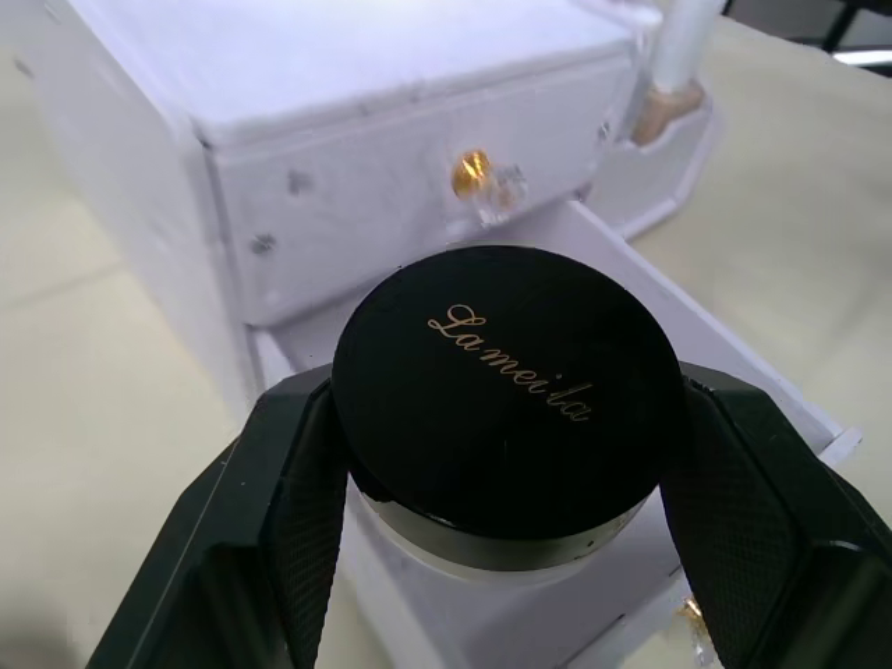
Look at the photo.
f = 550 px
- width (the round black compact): 4.8 centimeters
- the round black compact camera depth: 7.8 centimeters
